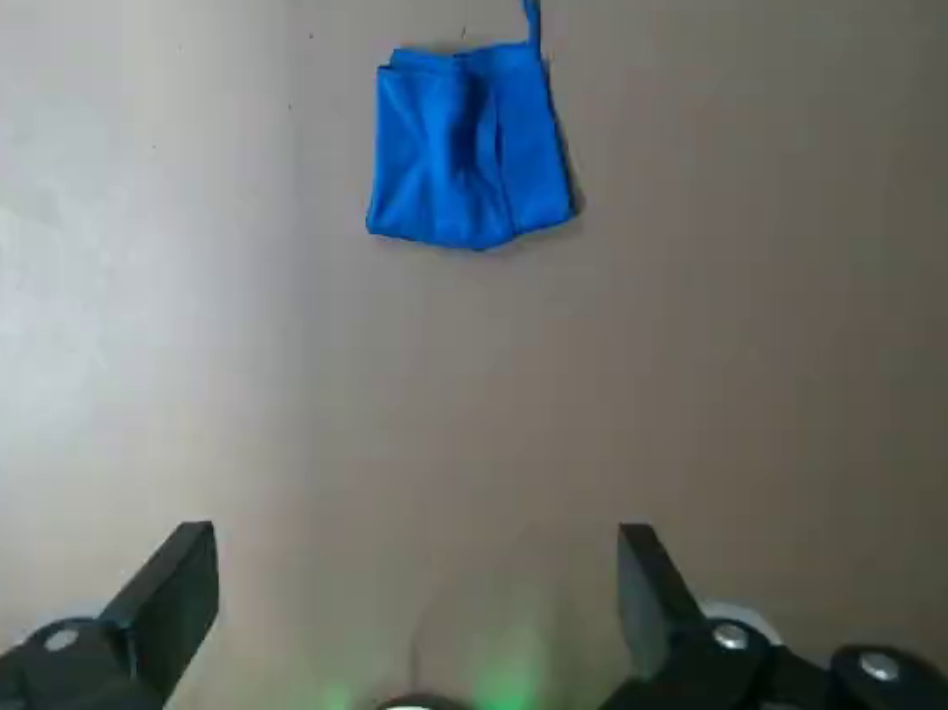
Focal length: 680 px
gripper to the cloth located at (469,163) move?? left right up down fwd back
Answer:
Right: 1.6 cm, up: 11.2 cm and forward: 39.0 cm
